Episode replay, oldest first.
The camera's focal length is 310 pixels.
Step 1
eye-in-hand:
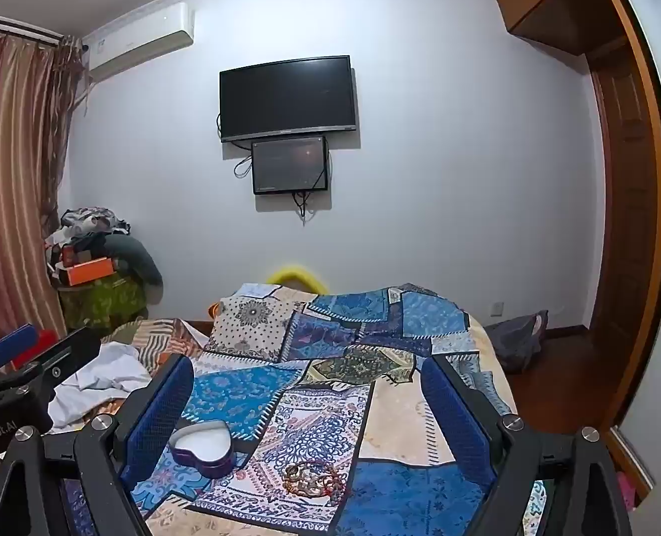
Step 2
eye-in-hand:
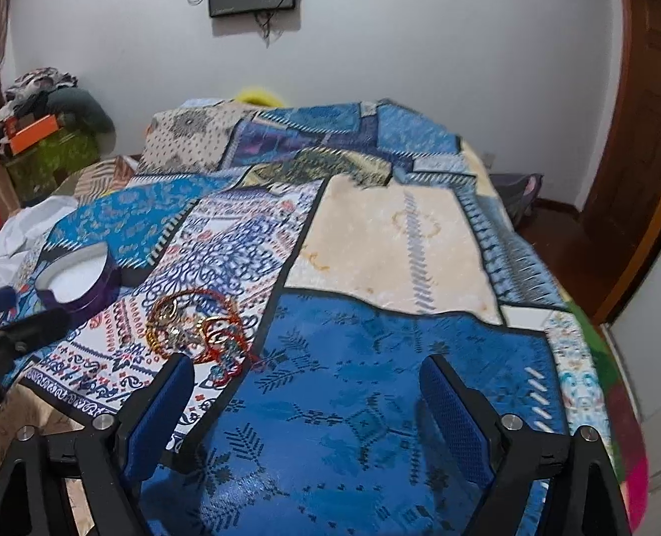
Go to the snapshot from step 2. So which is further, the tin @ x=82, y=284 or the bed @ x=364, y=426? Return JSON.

{"result": "tin"}

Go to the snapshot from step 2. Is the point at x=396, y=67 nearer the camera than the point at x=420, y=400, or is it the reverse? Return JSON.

{"result": "point at x=420, y=400"}

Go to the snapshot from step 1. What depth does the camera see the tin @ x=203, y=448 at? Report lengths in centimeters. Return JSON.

{"result_cm": 36}

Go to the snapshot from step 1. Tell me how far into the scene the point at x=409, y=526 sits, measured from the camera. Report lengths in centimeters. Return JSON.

{"result_cm": 21}

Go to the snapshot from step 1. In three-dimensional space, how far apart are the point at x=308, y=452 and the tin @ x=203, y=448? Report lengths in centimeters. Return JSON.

{"result_cm": 16}

